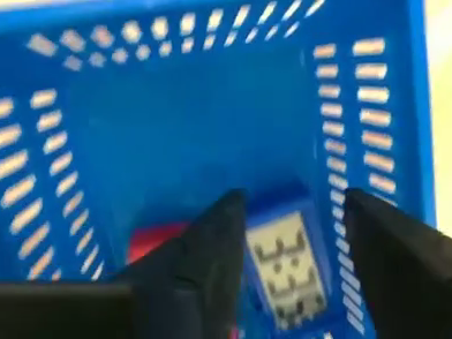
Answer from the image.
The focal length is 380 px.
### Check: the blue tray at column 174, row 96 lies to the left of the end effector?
yes

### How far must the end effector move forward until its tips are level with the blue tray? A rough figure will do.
Roughly 36 mm ahead of the tips.

